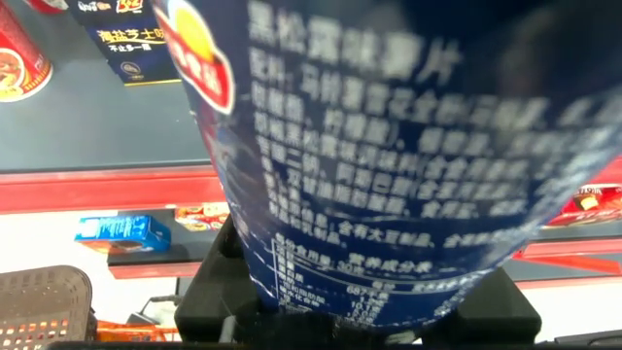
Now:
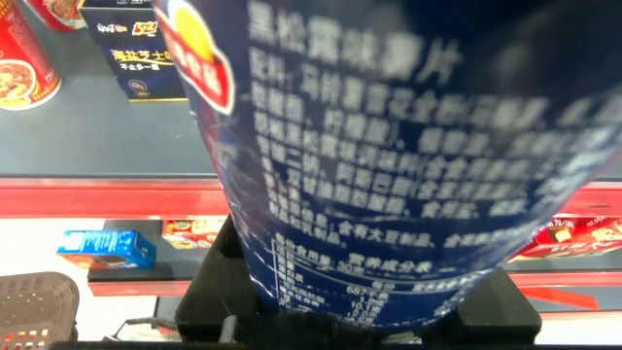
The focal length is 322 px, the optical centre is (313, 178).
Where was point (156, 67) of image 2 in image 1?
[148, 47]
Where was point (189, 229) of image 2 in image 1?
[201, 212]
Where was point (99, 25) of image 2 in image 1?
[80, 4]
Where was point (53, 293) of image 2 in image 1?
[67, 286]
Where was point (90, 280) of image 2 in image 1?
[110, 264]
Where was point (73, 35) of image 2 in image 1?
[61, 17]
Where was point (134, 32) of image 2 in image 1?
[119, 9]
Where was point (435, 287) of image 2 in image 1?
on the gripper
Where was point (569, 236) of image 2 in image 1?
[595, 203]
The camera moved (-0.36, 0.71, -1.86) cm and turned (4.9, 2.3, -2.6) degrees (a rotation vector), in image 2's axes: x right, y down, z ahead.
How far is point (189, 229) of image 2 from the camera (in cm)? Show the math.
Same point in image 1: (201, 212)
Lens distortion: small
Corrected for the turn = (201, 212) rotated by (-4.9, -2.3, 2.6) degrees = (183, 235)
Disparity in x = 183 - 189 = -6 px, too small to triangulate
Depth ≈ 59.4 cm
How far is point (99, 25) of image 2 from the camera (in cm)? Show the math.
Same point in image 1: (80, 4)
Lens distortion: small
Corrected for the turn = (80, 4) rotated by (-4.9, -2.3, 2.6) degrees = (78, 23)
Disparity in x = 78 - 99 = -21 px
Pixels from centre = 78 - 313 = -235 px
Depth = (focal length · move right - pixels from centre · move ahead) / disparity = (322 · (-0.36) - (-235) · (-1.86)) / (-21) = (-115.92 - 437.1) / (-21) = -553.02 / (-21) = 26.3 cm
